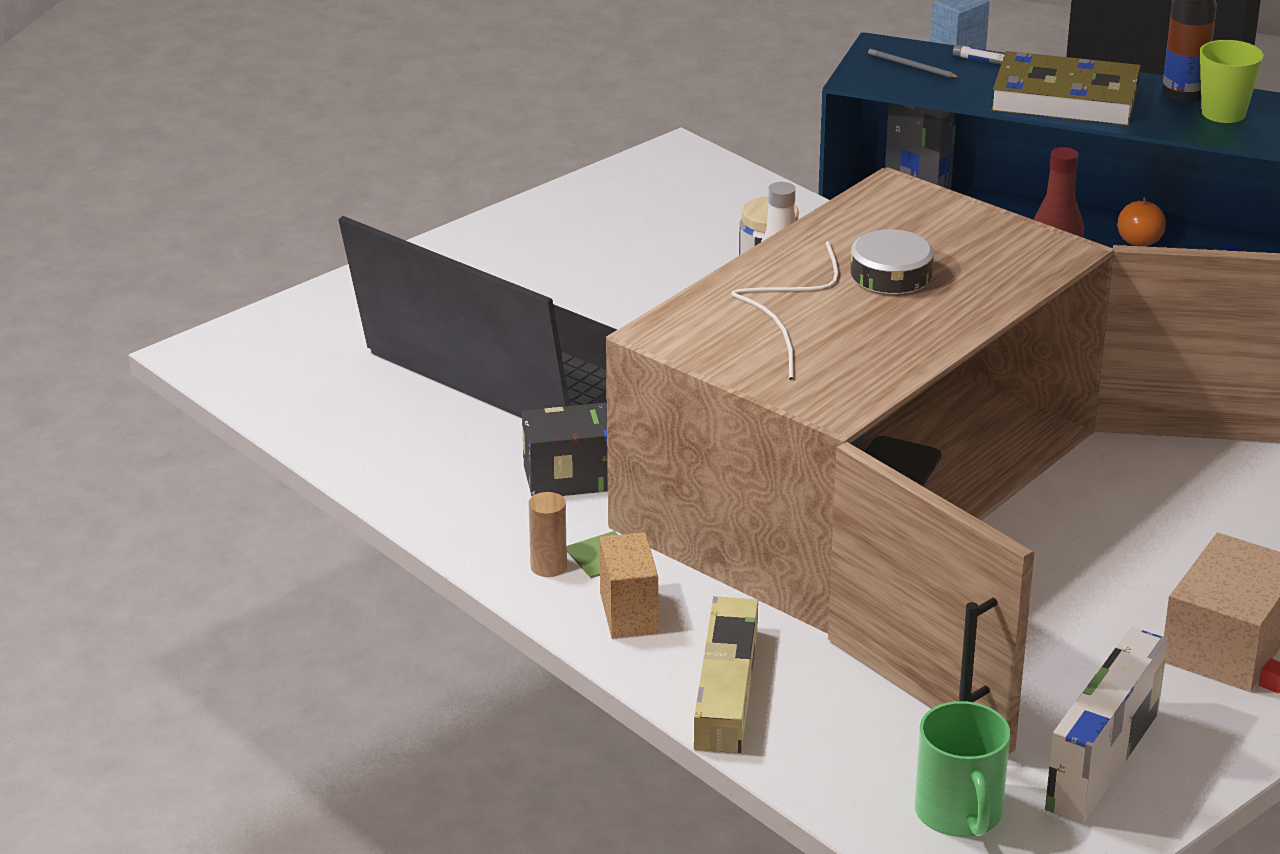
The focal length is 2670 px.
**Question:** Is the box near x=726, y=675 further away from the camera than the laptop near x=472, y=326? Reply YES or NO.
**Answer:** NO

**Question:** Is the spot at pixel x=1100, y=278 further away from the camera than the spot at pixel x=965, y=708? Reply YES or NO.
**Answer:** YES

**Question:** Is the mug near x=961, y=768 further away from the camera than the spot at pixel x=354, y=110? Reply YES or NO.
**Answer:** NO

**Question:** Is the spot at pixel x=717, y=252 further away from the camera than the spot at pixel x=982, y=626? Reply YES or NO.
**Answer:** YES

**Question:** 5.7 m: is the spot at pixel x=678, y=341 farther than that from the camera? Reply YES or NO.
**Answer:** NO

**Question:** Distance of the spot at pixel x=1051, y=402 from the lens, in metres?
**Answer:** The spot at pixel x=1051, y=402 sits 2.96 m from the camera.

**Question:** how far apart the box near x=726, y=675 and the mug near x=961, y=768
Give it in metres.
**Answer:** Between the box near x=726, y=675 and the mug near x=961, y=768, the distance is 0.27 m.

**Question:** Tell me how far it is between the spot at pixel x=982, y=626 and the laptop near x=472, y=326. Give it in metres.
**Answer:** The actual distance between the spot at pixel x=982, y=626 and the laptop near x=472, y=326 is close to 0.76 m.

